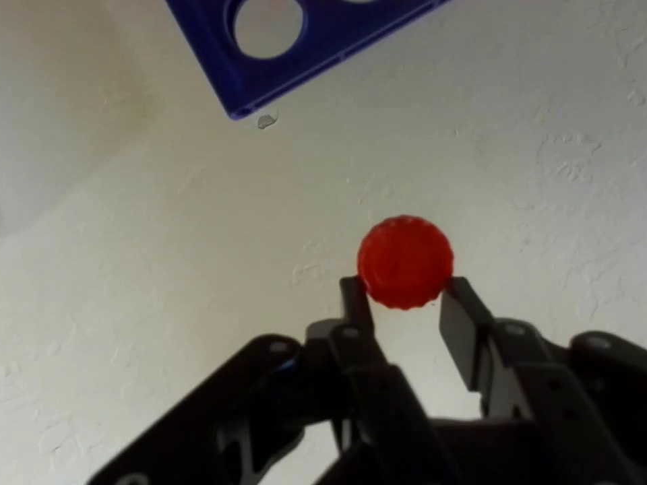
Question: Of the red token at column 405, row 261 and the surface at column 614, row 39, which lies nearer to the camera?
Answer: The red token at column 405, row 261.

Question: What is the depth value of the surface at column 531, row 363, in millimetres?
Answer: Approximately 105 millimetres.

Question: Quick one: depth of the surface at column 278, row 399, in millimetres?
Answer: Approximately 114 millimetres.

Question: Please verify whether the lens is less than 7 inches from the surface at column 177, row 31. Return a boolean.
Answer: False

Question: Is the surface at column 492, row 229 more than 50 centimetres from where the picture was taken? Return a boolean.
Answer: False

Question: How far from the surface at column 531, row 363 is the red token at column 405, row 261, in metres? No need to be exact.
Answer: Approximately 0.06 metres.

